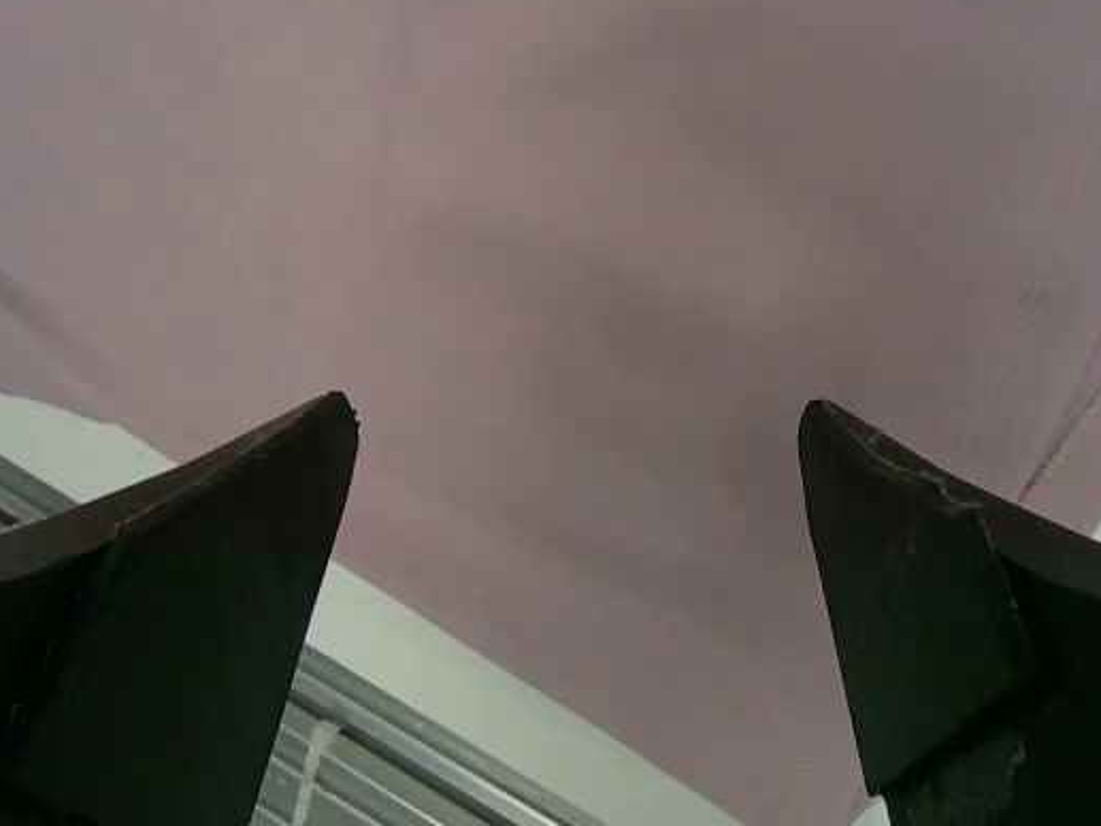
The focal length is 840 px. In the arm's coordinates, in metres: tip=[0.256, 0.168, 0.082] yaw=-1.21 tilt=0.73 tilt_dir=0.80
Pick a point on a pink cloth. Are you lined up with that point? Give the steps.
Pink cloth: pixel (582, 135)
Where the gripper would land, going straight down: (682, 335)
Gap right in the image ≈ -0.026 m
Gap up in the image ≈ 0.049 m
Image right, in the arm's axes = (cos(yaw), sin(yaw)) = (cos(-1.21), sin(-1.21)) = (0.353, -0.936)
Image up, in the arm's axes = (-sin(yaw), cos(yaw)) = (0.936, 0.353)
Move = gap right × image right + gap up × image up = -0.026 × (0.353, -0.936) + 0.049 × (0.936, 0.353) = (0.037, 0.042) m
Goal = tip + move = (0.256, 0.168) + (0.037, 0.042) = (0.293, 0.210) m
Length of the move = √(0.037² + 0.042²) = 0.056 m
Lined up (within 0.02 m)? 0.056 ≥ 0.02, so no
